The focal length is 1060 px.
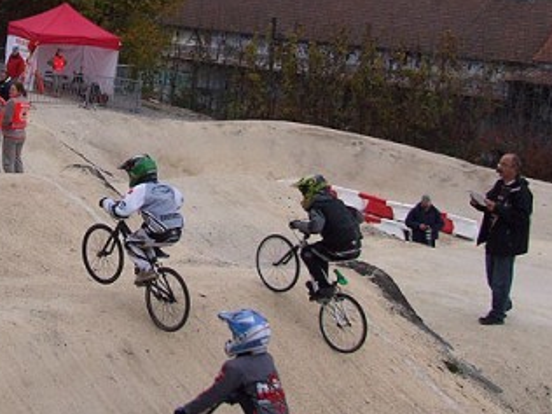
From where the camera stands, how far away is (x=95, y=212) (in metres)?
14.8

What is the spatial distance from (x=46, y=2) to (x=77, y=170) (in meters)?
23.0

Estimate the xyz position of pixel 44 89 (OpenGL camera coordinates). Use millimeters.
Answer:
(-6478, 3285, -29347)

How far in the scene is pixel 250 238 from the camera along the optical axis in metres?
19.3

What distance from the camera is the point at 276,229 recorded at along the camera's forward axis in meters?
20.2

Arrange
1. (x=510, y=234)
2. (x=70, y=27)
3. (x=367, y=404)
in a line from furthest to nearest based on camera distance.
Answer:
1. (x=70, y=27)
2. (x=510, y=234)
3. (x=367, y=404)

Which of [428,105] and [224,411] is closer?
[224,411]

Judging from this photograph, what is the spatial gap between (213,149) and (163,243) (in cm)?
1774

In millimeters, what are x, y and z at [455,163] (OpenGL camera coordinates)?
(4924, 1215, -30098)

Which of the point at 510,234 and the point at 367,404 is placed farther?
the point at 510,234

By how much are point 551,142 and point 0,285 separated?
30556 mm

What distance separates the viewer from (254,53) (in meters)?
42.8

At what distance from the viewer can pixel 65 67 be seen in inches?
1177

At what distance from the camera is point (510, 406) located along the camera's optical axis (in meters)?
12.6

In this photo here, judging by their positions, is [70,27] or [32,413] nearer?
[32,413]

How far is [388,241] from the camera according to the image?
2232cm

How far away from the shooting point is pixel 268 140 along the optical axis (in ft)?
96.4

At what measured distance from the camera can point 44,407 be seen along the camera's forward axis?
9120 millimetres

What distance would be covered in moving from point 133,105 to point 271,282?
63.6 feet

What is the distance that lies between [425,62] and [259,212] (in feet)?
75.6

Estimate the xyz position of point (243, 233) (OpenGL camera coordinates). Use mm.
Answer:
(-595, -478, -19500)

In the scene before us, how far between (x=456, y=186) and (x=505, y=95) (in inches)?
637

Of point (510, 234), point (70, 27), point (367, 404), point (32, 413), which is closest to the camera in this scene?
point (32, 413)
